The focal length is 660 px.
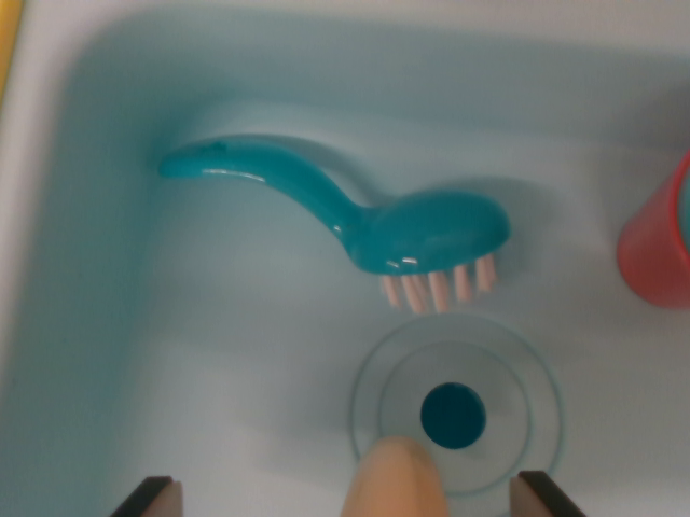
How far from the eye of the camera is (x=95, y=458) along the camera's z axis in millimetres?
180

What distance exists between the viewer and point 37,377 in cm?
15.1

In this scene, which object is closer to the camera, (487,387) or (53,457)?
(53,457)

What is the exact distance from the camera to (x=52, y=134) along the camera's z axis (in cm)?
14.4

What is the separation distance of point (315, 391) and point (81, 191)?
3.25 inches

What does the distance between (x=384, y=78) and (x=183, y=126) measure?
0.204 ft

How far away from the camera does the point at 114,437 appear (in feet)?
0.608

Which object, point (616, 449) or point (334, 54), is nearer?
point (334, 54)

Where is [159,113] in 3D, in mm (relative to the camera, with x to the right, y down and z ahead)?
(-51, -41, 178)

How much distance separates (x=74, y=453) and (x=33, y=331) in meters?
0.041

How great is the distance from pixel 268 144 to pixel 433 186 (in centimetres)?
4.9

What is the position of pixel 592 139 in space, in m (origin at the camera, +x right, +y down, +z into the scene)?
(0.065, -0.034, 0.178)

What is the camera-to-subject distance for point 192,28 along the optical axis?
0.153 meters

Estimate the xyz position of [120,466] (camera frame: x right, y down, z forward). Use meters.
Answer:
(-0.064, 0.057, 0.187)

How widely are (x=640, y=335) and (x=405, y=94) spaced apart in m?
0.092

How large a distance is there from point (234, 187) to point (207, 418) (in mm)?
68

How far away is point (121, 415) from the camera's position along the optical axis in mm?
186

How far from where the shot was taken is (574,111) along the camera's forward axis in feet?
0.537

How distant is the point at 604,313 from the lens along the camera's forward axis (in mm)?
183

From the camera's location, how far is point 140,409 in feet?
0.622

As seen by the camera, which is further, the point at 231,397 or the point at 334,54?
the point at 231,397
